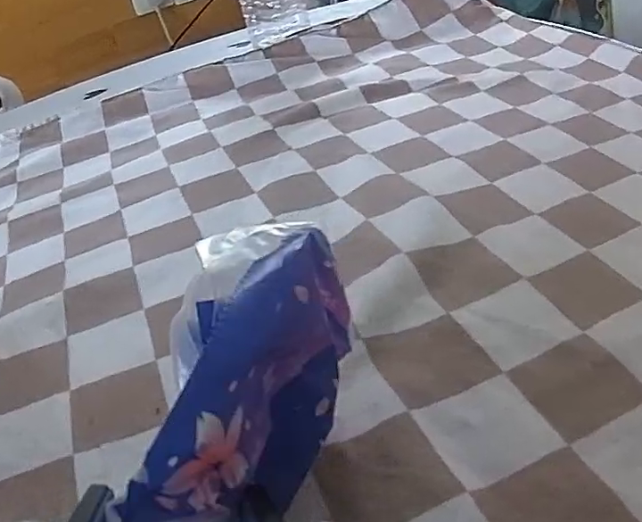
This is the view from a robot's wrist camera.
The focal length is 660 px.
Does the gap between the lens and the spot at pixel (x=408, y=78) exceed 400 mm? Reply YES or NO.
YES
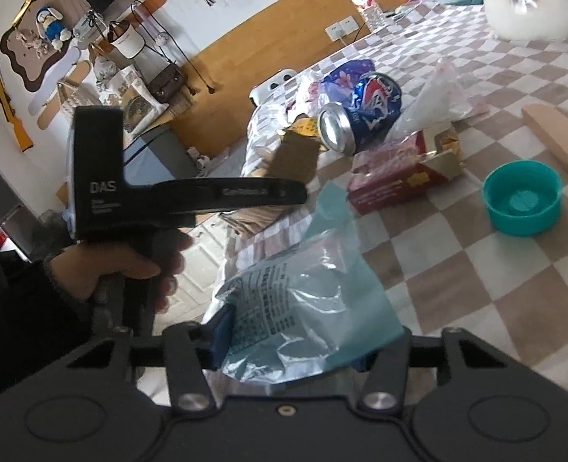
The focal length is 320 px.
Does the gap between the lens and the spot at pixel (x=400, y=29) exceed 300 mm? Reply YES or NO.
YES
